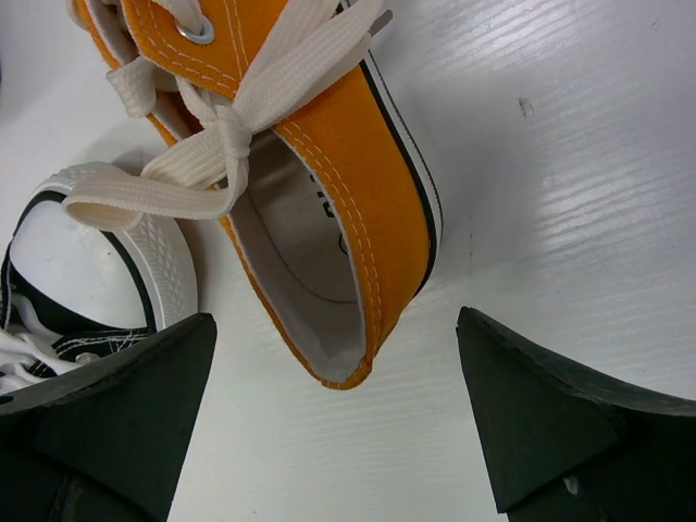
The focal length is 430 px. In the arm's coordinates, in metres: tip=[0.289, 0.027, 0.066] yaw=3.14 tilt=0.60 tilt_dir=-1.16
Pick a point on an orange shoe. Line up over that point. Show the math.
Orange shoe: at (272, 86)
Going straight down, the gripper lands at: (335, 319)
Error right in the image ≈ -0.004 m
Error up in the image ≈ 0.073 m
Image right, in the arm's axes = (cos(yaw), sin(yaw)) = (cos(3.14), sin(3.14)) = (-1.000, 0.002)
Image up, in the arm's axes = (-sin(yaw), cos(yaw)) = (-0.002, -1.000)
Move = error right · image right + error up · image up = -0.004 · (-1.000, 0.002) + 0.073 · (-0.002, -1.000) = (0.004, -0.073) m
New position = tip + move = (0.289, 0.027) + (0.004, -0.073) = (0.293, -0.046) m
Length of the move = √(0.004² + (-0.073)²) = 0.073 m
Lined up before moving (within 0.02 m)? 0.073 ≥ 0.02, so no
